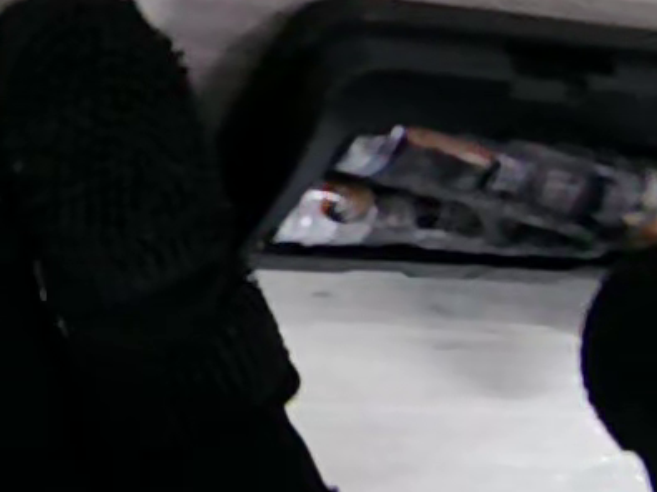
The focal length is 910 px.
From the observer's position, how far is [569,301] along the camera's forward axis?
15.9cm

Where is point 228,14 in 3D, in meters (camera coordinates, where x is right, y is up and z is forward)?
(-0.009, 0.022, 0.085)

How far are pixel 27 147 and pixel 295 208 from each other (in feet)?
0.10

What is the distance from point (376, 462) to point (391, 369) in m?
0.05

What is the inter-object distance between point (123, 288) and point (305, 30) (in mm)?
31

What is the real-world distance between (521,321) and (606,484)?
0.12m

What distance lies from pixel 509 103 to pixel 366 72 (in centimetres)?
1.7

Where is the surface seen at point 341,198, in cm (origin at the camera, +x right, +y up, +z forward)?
(0.1, 0.5, 9.8)

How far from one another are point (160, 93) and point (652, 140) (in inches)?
2.21

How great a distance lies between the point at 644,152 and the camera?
111 millimetres

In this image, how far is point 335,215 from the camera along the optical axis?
0.327 feet

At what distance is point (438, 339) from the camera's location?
6.34 inches

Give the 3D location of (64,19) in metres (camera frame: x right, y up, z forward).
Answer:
(-0.023, 0.020, 0.075)

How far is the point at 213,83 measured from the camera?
94mm

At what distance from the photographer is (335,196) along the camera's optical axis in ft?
0.32

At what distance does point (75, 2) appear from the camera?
76 millimetres

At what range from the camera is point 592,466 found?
0.24m

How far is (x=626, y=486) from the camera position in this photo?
0.871ft
